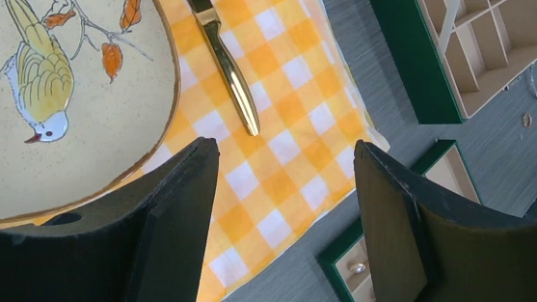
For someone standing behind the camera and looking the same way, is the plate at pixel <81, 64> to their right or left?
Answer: Left.
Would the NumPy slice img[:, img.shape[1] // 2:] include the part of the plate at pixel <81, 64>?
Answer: No.
